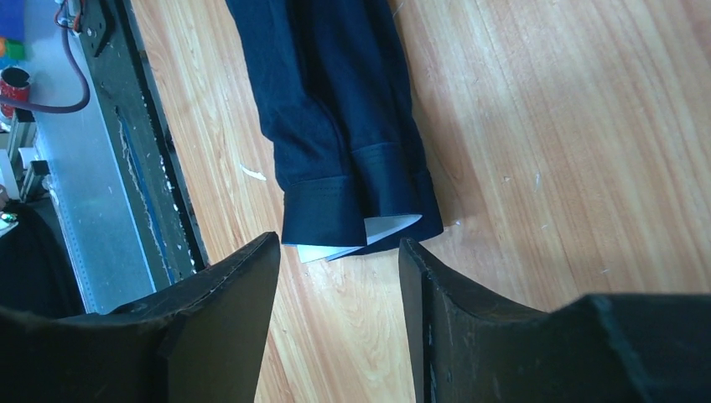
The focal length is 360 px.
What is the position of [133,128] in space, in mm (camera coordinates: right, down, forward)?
(-246, -80, 402)

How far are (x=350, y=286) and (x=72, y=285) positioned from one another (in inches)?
34.14

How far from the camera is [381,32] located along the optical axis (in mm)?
162

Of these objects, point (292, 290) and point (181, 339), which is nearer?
point (181, 339)

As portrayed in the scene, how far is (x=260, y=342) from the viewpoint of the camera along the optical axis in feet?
0.39

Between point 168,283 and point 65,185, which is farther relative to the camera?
point 65,185

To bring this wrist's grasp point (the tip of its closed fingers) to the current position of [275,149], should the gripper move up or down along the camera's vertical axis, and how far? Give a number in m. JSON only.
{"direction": "up", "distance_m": 0.044}

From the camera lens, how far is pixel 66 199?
0.66 meters

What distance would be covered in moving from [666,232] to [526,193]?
1.81 inches

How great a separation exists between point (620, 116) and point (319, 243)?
0.12 m

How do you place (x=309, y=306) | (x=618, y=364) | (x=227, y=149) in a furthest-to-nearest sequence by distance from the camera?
(x=227, y=149), (x=309, y=306), (x=618, y=364)

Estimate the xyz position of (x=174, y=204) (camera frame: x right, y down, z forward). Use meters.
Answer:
(-0.183, 0.005, 0.371)

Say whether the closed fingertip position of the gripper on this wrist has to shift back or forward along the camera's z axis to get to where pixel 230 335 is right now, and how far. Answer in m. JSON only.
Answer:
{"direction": "back", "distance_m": 0.058}

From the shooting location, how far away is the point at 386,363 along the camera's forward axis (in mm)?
216

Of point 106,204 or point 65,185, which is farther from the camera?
point 65,185

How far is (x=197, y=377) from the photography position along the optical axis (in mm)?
71

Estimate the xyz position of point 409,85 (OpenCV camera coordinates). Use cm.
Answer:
(2.7, -5.3, 16.7)

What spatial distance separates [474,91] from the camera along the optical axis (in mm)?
154

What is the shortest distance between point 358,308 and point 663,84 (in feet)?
0.59

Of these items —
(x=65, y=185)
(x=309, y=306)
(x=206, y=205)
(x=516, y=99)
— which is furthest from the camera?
(x=65, y=185)

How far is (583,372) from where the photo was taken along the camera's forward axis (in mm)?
35

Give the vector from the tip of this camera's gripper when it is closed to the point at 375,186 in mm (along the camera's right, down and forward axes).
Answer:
(16, -23, 3)

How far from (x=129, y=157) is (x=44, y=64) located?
360 mm

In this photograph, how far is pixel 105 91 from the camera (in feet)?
1.41

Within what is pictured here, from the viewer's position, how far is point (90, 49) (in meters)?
0.42

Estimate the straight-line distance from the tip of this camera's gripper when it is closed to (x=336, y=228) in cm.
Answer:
0.9

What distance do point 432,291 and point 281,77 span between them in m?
0.13
